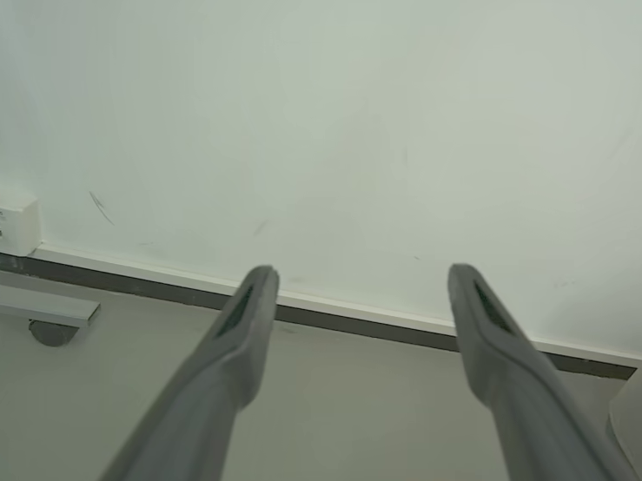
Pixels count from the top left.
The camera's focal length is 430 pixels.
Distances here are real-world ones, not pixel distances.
The point at 126,103 and the point at 252,103 sit about 186 mm from each other.
From the viewpoint of this photo, the point at 252,103 is 629 mm away.
The estimated depth of the point at 427,355 from the camera is 829 mm.
